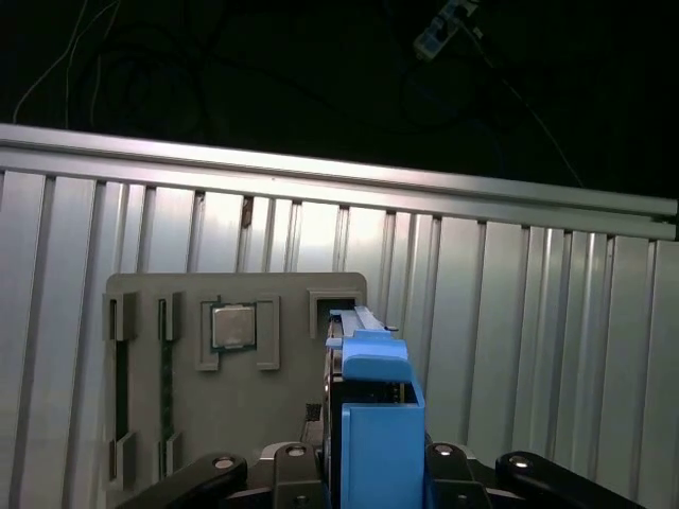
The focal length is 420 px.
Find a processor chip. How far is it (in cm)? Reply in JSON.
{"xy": [234, 326], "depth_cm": 32.8}
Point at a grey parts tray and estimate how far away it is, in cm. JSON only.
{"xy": [213, 403], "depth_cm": 33.3}
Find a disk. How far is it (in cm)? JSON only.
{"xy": [371, 419], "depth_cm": 11.0}
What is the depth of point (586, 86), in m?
1.234
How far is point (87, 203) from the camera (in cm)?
33.8
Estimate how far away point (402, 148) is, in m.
1.200
